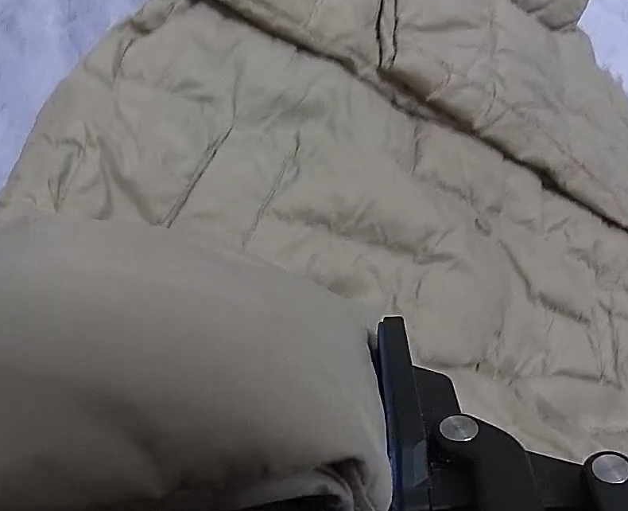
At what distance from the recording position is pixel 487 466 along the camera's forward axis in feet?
0.230

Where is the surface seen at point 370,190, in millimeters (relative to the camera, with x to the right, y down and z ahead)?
(32, -36, 275)

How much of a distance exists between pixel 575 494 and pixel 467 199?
0.285 metres

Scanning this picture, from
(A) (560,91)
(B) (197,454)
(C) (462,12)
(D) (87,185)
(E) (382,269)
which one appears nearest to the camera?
(B) (197,454)

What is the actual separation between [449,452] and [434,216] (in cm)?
23.0

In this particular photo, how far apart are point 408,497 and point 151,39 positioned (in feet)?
0.797

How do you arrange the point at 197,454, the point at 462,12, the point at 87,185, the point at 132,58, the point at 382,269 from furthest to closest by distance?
1. the point at 462,12
2. the point at 382,269
3. the point at 132,58
4. the point at 87,185
5. the point at 197,454

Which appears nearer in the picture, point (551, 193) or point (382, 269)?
point (382, 269)

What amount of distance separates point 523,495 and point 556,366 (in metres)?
0.320

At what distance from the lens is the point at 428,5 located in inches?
12.58

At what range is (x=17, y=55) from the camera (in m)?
0.205

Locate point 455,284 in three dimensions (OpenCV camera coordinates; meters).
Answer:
(0.086, 0.019, 0.293)

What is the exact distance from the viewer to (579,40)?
1.447 ft

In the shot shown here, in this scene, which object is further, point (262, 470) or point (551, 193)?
point (551, 193)

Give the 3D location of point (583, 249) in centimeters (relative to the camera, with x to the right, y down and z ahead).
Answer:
(24.3, -0.1, 39.7)

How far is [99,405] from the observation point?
2.35 inches

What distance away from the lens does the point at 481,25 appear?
34.6 cm

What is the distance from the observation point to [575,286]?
378 mm

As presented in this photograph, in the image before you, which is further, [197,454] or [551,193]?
[551,193]

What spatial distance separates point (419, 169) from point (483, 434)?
25.6 cm

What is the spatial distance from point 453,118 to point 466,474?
0.307 metres

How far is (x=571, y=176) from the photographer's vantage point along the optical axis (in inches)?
15.09

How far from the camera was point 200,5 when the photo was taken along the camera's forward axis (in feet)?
0.807
